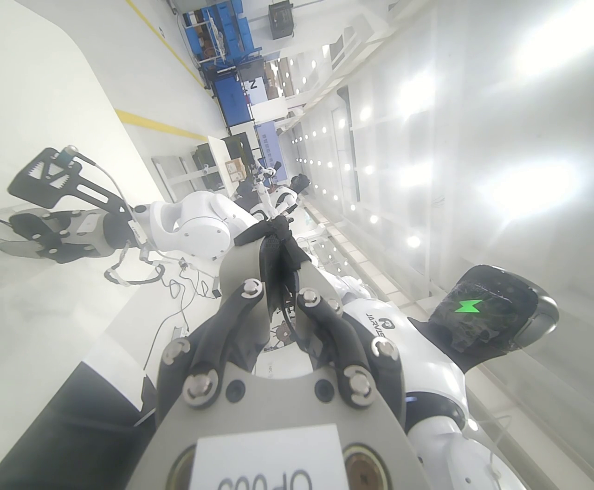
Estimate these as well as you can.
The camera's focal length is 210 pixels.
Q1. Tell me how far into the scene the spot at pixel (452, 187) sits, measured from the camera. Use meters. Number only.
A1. 3.848

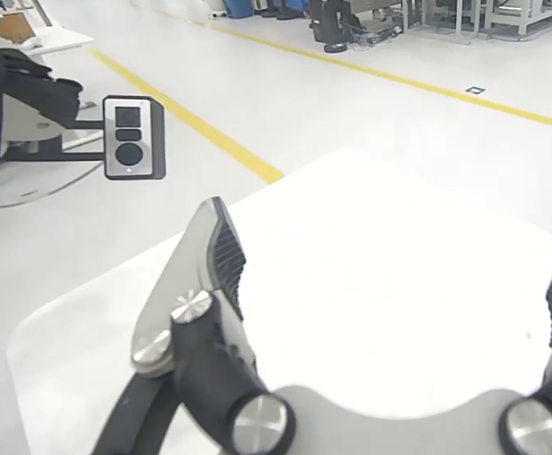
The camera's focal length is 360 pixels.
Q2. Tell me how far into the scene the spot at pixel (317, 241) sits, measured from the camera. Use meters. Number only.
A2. 0.589

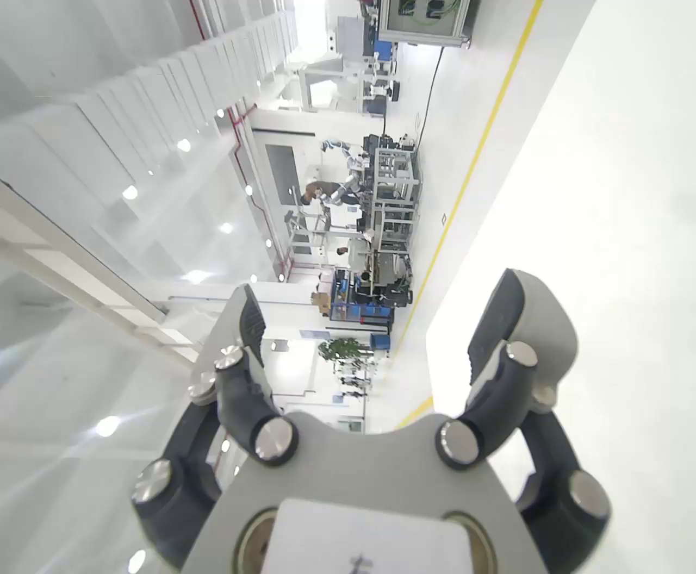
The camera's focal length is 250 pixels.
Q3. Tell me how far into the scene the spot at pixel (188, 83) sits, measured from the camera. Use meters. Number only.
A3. 3.631

